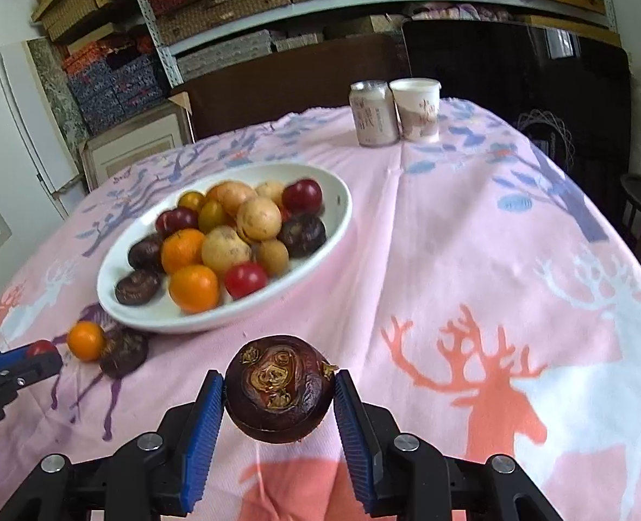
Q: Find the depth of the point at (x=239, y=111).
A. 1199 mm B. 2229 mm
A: A
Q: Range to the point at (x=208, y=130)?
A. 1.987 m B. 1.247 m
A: B
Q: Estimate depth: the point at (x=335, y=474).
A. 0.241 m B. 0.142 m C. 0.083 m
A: B
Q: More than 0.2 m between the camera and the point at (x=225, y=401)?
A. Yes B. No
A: B
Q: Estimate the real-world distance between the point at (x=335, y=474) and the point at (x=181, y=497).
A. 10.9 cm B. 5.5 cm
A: A
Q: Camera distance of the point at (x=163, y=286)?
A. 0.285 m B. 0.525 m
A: A
